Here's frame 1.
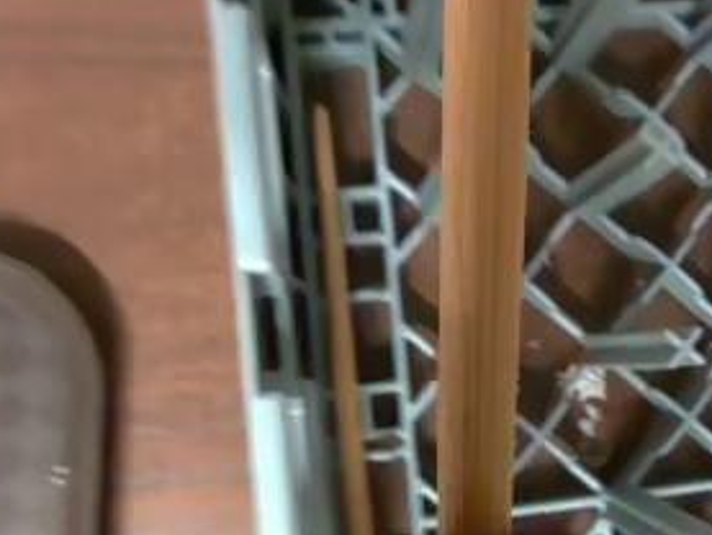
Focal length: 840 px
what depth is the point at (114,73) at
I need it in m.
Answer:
0.311 m
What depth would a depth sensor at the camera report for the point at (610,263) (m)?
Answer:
0.300 m
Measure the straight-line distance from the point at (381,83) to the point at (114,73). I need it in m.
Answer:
0.095 m
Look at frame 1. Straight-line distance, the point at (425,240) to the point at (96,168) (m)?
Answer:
0.118 m
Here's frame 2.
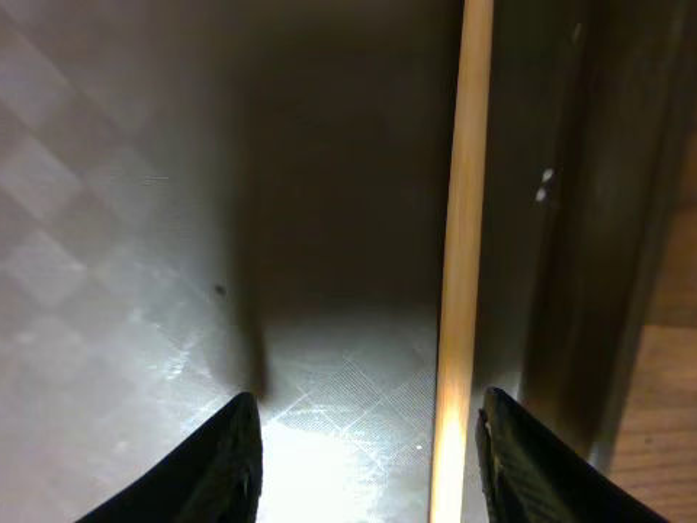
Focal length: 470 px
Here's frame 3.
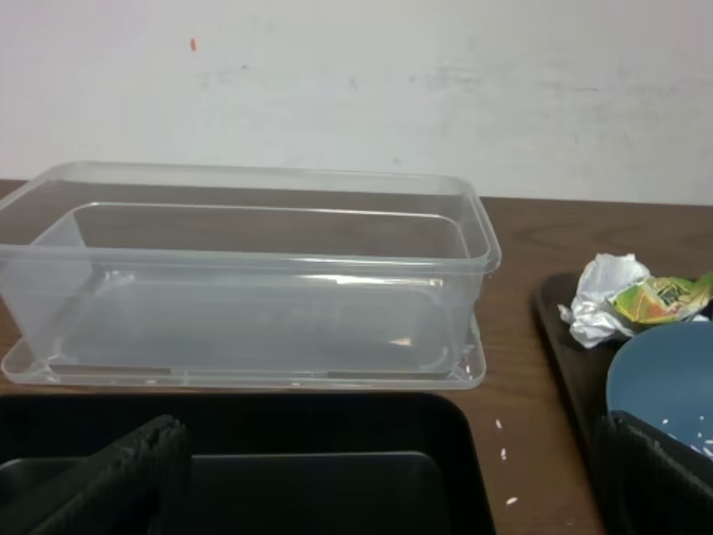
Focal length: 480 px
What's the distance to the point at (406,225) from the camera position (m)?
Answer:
0.390 m
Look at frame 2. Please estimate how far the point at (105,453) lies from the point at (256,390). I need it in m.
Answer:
0.038 m
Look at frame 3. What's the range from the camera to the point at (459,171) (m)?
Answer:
0.604 m
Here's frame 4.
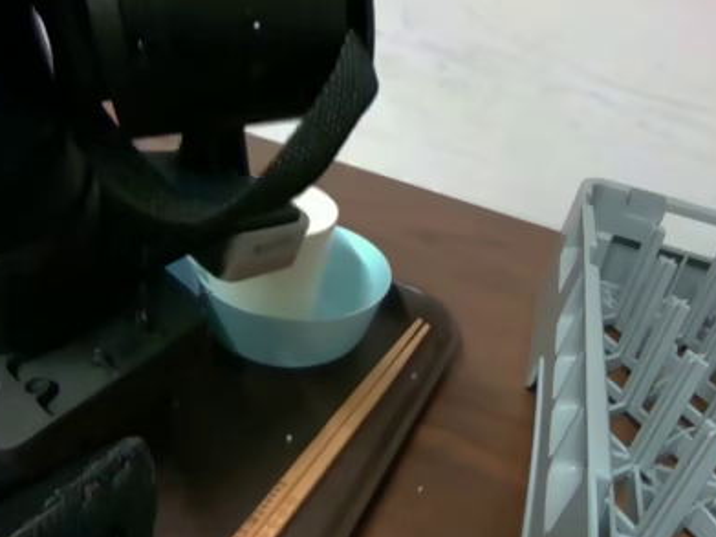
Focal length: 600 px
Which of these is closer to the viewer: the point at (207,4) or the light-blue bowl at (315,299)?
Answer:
the point at (207,4)
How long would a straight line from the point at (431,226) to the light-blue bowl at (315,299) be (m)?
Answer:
0.230 m
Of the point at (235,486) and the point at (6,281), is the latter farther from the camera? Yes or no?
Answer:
no
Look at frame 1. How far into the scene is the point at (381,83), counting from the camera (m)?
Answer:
0.301 m
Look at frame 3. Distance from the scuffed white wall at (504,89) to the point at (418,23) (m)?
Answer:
0.124 m
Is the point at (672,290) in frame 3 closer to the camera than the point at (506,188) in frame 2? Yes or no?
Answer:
no
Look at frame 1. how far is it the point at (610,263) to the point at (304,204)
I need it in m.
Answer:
0.113 m
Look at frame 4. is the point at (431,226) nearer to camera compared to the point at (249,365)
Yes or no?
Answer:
no
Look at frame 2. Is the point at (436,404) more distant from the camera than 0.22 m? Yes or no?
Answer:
no
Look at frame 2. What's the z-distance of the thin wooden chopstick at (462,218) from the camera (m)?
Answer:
0.093 m
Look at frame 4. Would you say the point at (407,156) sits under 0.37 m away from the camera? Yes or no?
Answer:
no
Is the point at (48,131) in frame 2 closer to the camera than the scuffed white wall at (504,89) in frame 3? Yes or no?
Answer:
yes
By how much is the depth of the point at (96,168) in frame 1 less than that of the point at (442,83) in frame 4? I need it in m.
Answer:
0.276 m
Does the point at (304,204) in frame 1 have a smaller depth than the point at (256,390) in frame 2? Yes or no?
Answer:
no
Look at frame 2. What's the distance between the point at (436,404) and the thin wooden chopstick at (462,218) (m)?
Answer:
0.042 m
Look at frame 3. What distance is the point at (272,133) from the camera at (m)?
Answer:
0.590 m
